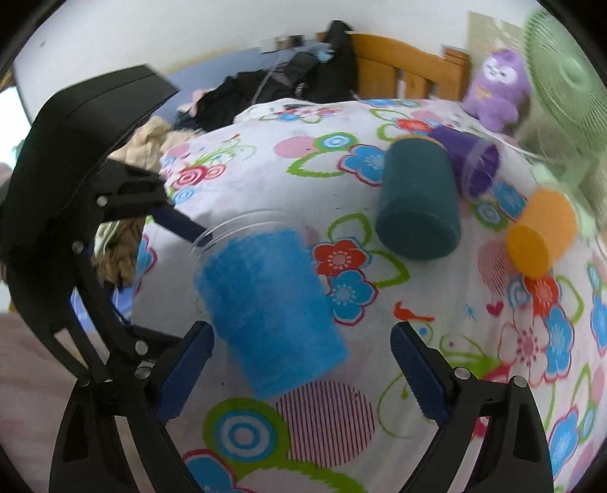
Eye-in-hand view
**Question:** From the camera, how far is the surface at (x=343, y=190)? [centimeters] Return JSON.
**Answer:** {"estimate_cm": 21.8}

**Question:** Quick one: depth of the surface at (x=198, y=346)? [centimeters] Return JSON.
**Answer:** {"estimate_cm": 9.5}

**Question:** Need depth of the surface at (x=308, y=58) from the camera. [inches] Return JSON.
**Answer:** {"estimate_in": 27.4}

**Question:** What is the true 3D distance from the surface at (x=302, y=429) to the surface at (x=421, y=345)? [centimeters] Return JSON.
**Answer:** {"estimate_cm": 8.5}

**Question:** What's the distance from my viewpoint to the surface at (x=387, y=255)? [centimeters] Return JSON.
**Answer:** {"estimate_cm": 17.2}

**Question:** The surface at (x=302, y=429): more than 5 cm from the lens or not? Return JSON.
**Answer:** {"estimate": true}

